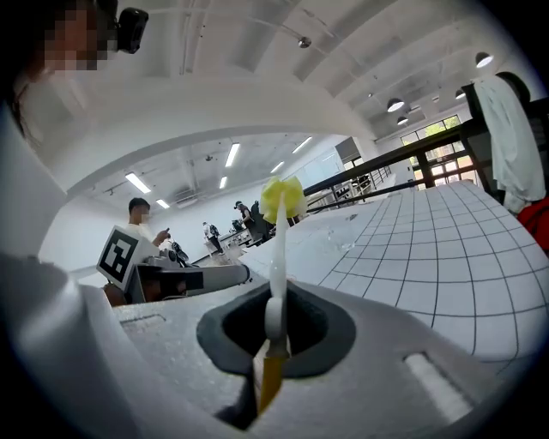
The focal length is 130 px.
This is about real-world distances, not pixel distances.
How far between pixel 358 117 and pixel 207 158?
553.3 centimetres

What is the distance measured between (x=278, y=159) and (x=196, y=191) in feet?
11.63

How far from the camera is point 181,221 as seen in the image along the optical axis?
4.25m

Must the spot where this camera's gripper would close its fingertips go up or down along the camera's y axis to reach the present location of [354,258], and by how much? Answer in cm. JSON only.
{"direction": "down", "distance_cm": 7.3}

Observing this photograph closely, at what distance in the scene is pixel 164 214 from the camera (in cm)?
402.1

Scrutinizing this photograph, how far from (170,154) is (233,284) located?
386.6cm

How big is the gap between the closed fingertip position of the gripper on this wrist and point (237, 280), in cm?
5.5

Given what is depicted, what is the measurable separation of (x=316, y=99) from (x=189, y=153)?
11.841ft

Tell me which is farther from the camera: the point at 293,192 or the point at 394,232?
the point at 394,232

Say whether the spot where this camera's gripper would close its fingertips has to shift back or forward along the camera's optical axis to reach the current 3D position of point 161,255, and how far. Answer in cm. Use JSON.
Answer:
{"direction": "forward", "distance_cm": 3.9}

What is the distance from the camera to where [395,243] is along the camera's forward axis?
0.29m

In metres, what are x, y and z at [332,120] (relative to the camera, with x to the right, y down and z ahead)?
(1.448, -2.507, 2.831)

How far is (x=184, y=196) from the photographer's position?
4.33m

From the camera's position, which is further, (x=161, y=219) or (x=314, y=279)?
(x=161, y=219)

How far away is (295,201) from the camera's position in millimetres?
145

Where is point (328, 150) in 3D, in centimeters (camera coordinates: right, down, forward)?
(205.5, -263.4, 476.9)

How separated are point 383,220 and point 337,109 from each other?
14.315 ft

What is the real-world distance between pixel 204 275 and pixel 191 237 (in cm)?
528.4

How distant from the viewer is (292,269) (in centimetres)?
43.3

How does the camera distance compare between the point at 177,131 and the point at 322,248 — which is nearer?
the point at 322,248

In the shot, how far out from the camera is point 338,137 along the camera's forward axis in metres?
4.40

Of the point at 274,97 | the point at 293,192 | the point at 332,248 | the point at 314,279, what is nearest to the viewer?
the point at 293,192

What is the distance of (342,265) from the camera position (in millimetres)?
331

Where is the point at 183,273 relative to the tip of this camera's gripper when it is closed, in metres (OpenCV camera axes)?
(-0.092, 0.008, 0.004)

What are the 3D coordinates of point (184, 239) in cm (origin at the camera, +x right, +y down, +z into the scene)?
(-348.6, 92.0, 416.6)

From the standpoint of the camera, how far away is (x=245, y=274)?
0.478ft

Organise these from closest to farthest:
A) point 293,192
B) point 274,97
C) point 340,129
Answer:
point 293,192, point 274,97, point 340,129
